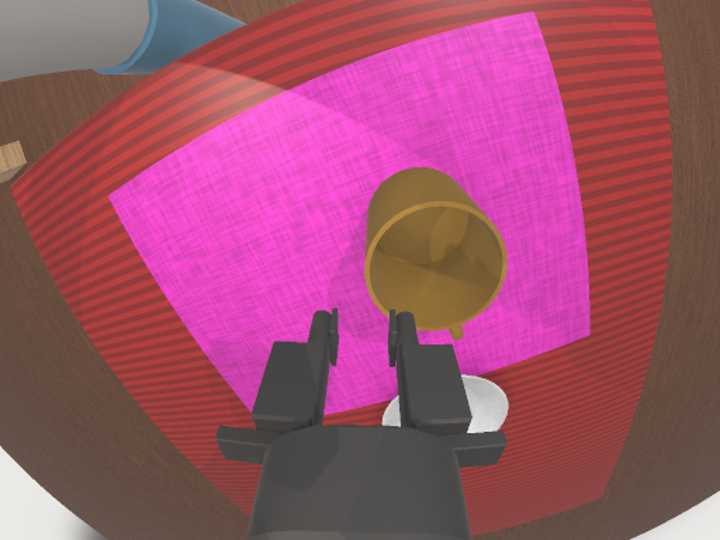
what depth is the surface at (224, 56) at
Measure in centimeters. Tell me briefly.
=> The camera is 24.0 cm from the surface at (224, 56).
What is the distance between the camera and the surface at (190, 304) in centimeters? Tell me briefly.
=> Roughly 34.8 cm from the viewpoint.
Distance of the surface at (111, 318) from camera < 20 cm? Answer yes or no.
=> no
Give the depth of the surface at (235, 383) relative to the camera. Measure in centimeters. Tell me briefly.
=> The depth is 39.7 cm.
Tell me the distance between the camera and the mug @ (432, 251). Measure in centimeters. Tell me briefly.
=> It's 30.7 cm away.
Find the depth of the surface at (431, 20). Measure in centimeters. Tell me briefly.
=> It's 22.4 cm away.
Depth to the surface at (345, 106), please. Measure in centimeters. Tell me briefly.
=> The camera is 25.9 cm from the surface at (345, 106).
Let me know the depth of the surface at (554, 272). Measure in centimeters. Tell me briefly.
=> 31.6 cm, roughly.
